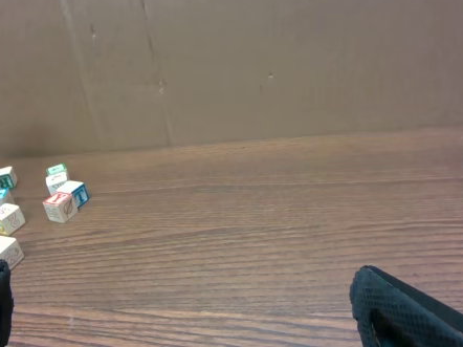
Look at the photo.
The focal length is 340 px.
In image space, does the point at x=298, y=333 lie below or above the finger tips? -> below
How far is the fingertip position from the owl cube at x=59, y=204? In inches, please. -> 16.1
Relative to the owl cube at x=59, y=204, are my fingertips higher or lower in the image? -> lower
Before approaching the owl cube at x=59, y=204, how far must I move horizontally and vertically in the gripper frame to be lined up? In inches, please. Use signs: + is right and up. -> [-7.1, -7.1]
